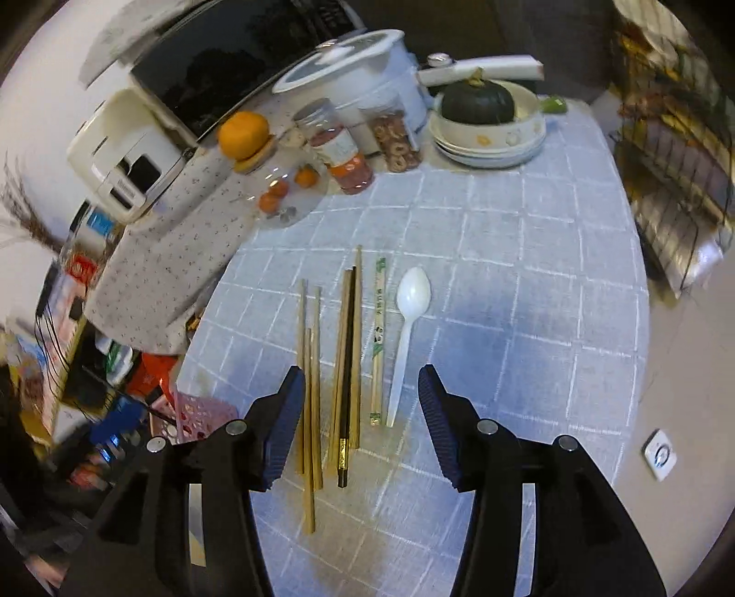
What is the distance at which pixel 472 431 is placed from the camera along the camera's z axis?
0.08 m

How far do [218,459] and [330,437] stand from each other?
223 mm

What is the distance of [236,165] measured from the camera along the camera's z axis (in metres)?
0.37

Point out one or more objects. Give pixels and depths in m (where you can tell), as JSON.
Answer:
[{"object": "dark squash", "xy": [478, 104], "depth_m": 0.254}, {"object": "wire rack", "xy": [675, 184]}, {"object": "pink basket", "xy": [198, 416], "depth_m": 0.262}, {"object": "white cooker", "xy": [368, 69], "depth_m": 0.289}]

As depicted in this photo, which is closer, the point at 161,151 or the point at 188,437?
the point at 188,437

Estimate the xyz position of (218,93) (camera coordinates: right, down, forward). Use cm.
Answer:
(-28.7, -42.0, 39.2)

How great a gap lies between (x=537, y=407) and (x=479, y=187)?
10.50 inches

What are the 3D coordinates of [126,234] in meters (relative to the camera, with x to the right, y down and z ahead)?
(-0.572, -0.169, 0.493)

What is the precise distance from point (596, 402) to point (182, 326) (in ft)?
2.88

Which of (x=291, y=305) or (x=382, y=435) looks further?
(x=291, y=305)

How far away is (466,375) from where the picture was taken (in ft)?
0.79

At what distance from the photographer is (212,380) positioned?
0.37m

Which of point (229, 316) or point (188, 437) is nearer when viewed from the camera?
point (188, 437)

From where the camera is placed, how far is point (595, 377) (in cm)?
18.2

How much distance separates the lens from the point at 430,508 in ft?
0.65

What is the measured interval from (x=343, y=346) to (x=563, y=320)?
0.23 metres

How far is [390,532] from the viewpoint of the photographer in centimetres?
19.9

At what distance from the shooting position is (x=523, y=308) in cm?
24.1
